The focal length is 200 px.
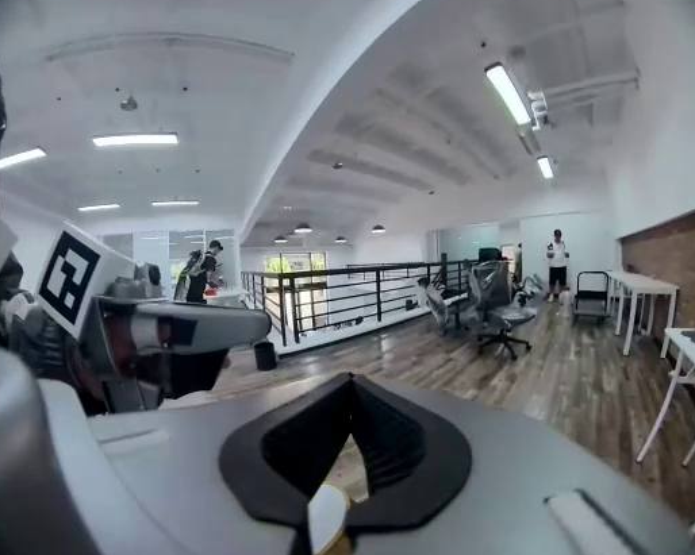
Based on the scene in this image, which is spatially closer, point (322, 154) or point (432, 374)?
point (432, 374)

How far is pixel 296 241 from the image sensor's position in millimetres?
5358

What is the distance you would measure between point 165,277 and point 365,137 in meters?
6.01

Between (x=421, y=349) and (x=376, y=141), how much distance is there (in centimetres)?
365.3

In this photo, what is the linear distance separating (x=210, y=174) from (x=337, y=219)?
3629 millimetres

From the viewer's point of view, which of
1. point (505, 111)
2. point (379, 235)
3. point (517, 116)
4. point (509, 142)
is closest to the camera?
point (517, 116)

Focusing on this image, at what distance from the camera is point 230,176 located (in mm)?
4670

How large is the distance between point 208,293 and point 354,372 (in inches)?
81.36

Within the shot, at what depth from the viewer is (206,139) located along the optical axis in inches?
118.05

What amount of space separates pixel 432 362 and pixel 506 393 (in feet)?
2.66

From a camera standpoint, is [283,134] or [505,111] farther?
[505,111]

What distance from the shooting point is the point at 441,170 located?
4.45 meters

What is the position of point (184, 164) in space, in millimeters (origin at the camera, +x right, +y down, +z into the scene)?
(-3805, -2619, 3636)

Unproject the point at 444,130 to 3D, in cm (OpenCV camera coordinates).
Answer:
(163.5, -251.0, 280.4)

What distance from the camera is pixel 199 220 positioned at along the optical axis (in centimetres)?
486.3

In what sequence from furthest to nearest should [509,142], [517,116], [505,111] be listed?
[509,142], [505,111], [517,116]

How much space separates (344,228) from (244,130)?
132.48 inches

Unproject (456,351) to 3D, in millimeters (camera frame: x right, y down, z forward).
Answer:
(1266, 874, 2132)

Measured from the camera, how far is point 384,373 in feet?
6.13

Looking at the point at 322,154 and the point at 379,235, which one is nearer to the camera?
the point at 322,154

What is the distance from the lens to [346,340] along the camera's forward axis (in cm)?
276.5

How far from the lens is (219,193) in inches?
199.64

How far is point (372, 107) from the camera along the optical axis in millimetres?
2568
